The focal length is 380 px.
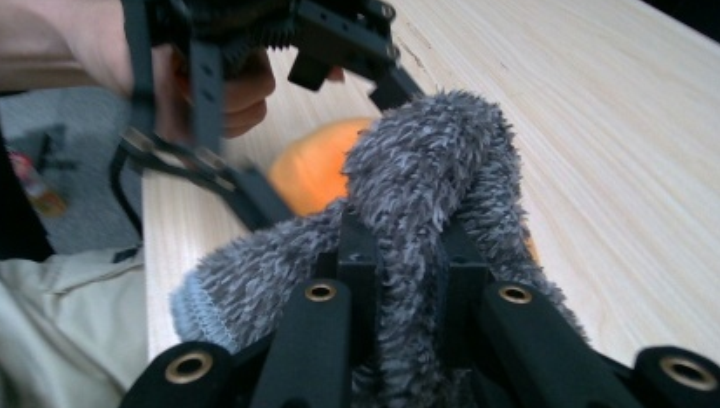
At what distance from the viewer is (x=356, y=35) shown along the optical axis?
16.7 cm

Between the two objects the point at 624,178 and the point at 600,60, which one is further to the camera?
the point at 600,60

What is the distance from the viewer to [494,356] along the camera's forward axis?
6.2 centimetres

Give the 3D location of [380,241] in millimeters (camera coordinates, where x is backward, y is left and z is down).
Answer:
(-81, -4, 8)

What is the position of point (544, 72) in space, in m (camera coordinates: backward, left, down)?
(-0.376, -0.184, -0.131)

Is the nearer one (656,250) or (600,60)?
(656,250)

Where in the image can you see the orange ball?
(314, 170)

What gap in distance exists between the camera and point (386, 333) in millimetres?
75

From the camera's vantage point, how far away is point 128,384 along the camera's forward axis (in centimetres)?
28.4

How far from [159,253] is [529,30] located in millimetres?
435

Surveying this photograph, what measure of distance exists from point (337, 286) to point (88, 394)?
299 millimetres

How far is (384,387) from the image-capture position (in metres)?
0.074

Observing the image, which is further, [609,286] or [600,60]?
[600,60]

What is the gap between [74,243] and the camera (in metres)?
1.018

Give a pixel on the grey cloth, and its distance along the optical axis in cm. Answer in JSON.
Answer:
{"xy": [424, 170], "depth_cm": 8.3}

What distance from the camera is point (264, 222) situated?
134 millimetres

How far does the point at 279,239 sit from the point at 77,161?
1.424 metres

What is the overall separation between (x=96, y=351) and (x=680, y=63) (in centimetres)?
60.8

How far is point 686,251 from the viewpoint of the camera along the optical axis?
9.88 inches
